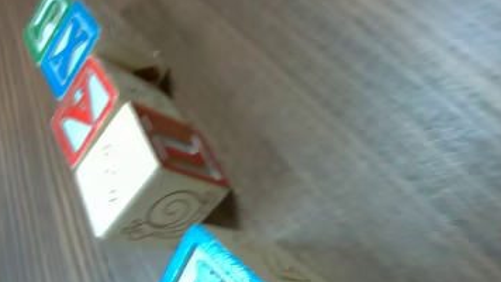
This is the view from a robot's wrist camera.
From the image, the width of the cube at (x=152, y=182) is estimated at 4.0 cm.
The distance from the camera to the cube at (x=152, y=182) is 12.2 cm.
